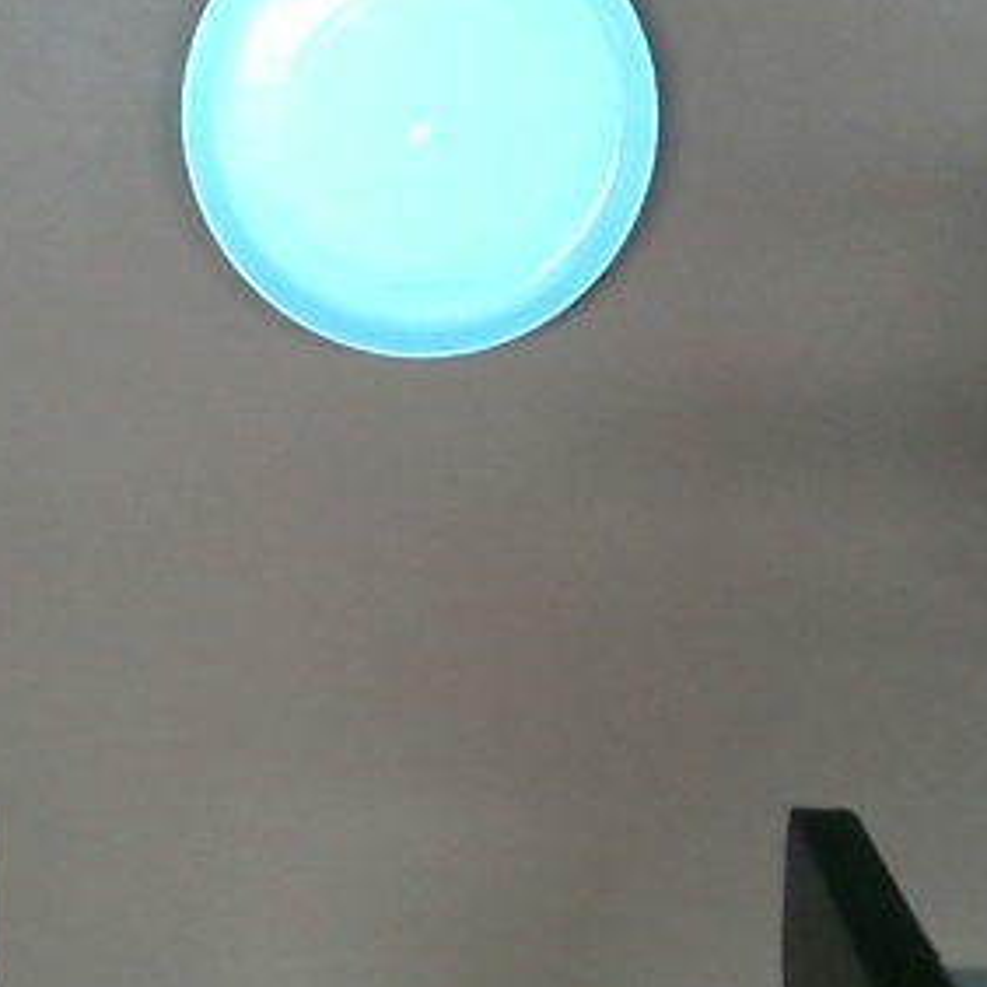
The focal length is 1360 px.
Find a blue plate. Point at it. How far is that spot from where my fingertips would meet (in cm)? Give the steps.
Where the fingertips would meet: pixel (384, 884), depth ~ 16.4 cm
Blue plate: pixel (425, 110), depth ~ 53.7 cm
Ahead = object depth - fingertip depth = 53.7 - 16.4 = 37.3 cm
Right of the fingertips ~ -0.7 cm
Down from the fingertips ~ -16.6 cm
Total distance = sqrt(ahead**2 + right**2 + down**2) = sqrt(37.3**2 + (-0.7)**2 + (-16.6)**2) = 40.8 cm
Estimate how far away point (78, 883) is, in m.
0.63
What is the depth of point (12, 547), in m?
0.59
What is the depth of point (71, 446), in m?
0.58
